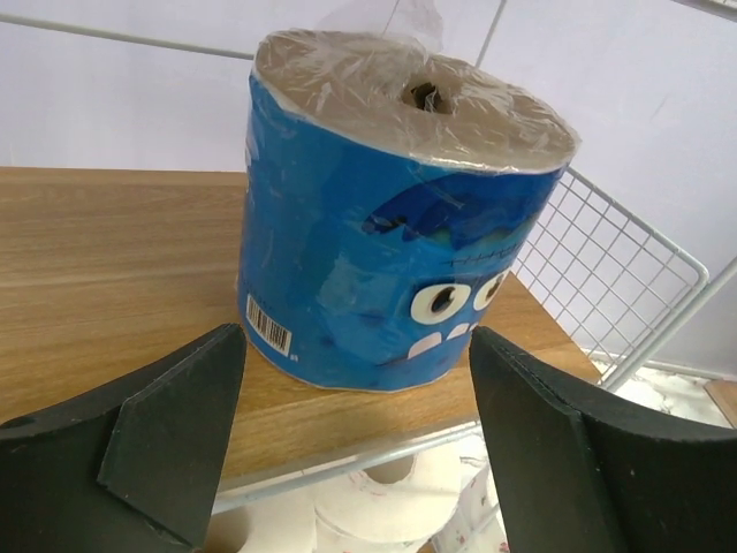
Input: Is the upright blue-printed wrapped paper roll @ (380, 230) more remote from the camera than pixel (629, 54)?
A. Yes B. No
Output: B. No
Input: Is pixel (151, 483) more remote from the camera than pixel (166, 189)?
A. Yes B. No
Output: B. No
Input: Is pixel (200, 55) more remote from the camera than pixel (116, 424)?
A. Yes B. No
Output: A. Yes
